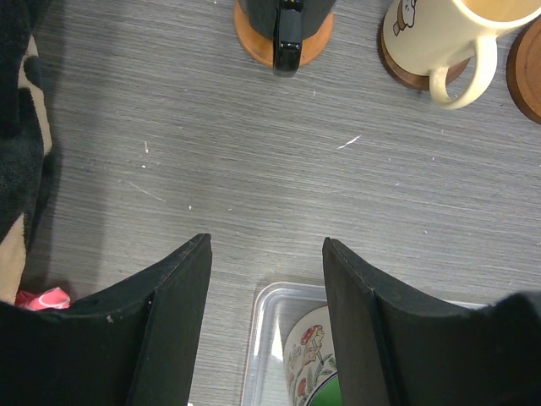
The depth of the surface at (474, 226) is thirty-two centimetres.
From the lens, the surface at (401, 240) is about thirty-two centimetres away.
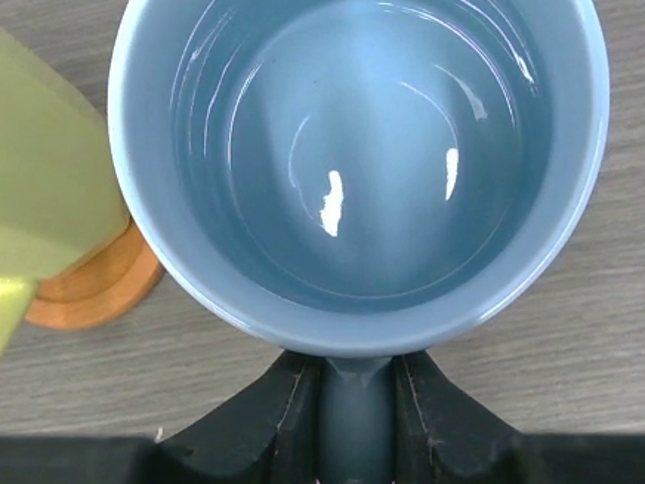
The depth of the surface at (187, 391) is twenty-three centimetres.
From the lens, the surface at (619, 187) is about twenty-two centimetres away.
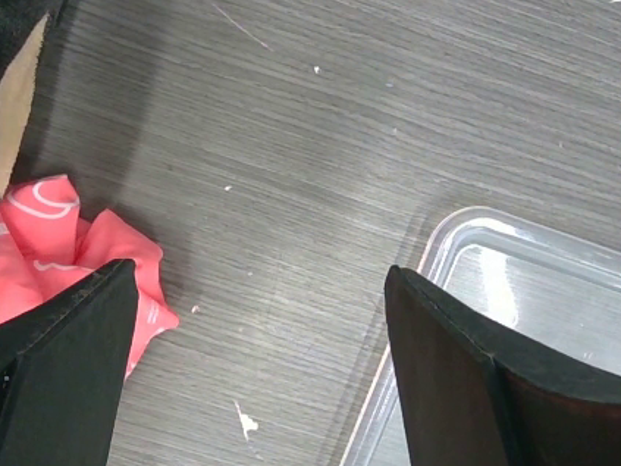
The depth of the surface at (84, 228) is twenty-seven centimetres.
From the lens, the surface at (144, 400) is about thirty-one centimetres away.
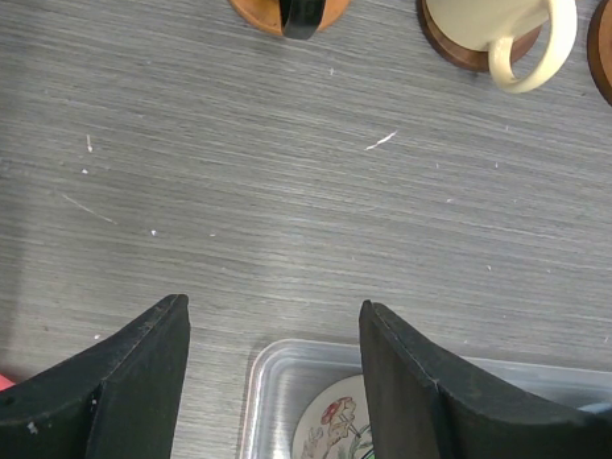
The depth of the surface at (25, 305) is thirty centimetres.
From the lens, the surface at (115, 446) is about eight centimetres away.
